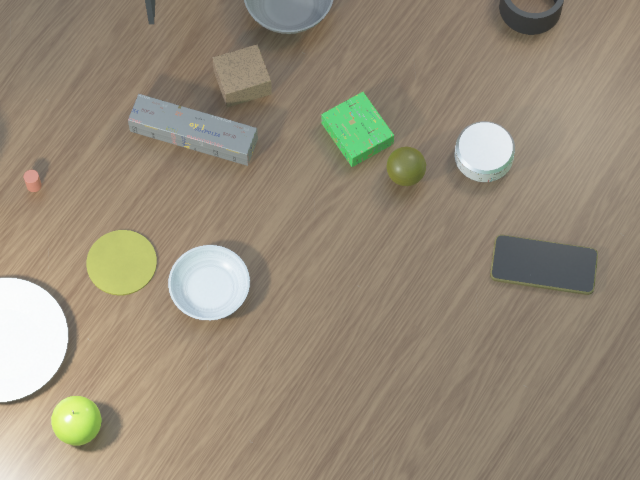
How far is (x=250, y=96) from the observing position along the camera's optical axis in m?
2.678

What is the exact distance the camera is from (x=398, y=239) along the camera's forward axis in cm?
260.0

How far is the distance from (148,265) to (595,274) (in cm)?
62.8

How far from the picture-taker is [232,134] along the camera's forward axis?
2.626 m

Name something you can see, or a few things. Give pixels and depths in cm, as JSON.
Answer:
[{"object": "bowl", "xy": [209, 282], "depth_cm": 256.9}, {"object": "can", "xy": [484, 151], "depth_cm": 261.8}]

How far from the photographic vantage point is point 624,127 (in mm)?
2673

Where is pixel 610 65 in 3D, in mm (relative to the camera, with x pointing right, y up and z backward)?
(430, 259, -2714)

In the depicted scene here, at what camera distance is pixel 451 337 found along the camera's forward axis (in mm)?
2540

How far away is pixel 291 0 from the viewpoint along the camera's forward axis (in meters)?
2.754

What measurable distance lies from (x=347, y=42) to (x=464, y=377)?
55.1 cm

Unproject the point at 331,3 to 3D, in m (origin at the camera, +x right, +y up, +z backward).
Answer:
(0.017, 0.350, -2.713)

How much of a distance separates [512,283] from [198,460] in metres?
0.504

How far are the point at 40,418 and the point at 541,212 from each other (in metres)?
0.762

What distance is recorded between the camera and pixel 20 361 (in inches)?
99.28

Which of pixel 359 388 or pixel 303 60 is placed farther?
pixel 303 60

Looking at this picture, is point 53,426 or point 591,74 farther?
point 591,74

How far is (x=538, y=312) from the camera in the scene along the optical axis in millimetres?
2556
